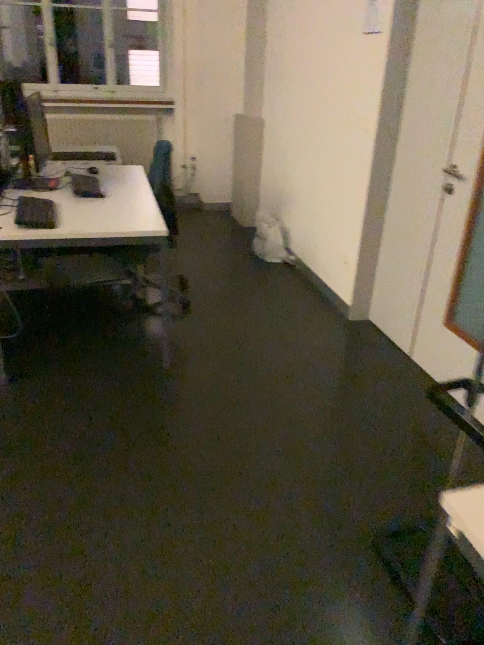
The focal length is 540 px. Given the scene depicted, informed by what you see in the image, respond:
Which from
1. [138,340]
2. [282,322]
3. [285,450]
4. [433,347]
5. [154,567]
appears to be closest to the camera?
[154,567]

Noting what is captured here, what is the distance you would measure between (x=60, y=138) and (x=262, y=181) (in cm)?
172

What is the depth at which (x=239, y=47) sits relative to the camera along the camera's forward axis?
194 inches

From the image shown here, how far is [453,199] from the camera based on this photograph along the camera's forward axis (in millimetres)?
2432

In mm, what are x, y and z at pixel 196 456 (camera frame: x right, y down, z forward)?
(-175, 555, 2113)

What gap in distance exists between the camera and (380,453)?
2168 mm

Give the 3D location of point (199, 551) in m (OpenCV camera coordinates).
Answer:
(-0.13, 0.75, 1.70)

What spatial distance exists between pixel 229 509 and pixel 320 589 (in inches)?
16.2

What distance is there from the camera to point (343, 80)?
3156mm

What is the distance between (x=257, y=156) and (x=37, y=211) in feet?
8.79

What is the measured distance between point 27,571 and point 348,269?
2387mm

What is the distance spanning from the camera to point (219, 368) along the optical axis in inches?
107

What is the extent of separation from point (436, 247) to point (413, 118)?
2.17 ft

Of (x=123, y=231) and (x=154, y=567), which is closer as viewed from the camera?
(x=154, y=567)

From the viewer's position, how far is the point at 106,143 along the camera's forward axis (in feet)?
15.4

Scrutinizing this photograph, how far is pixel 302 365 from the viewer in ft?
9.14

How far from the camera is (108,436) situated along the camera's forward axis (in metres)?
2.20

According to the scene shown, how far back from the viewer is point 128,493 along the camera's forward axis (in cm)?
191

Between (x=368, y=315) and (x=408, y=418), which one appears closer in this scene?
(x=408, y=418)

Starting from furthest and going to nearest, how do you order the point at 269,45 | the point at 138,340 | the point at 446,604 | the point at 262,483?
the point at 269,45, the point at 138,340, the point at 262,483, the point at 446,604

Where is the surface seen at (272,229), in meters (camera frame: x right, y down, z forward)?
(0.26, -0.71, 4.40)

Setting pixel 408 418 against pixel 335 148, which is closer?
pixel 408 418

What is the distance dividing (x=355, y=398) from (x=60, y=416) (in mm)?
1339
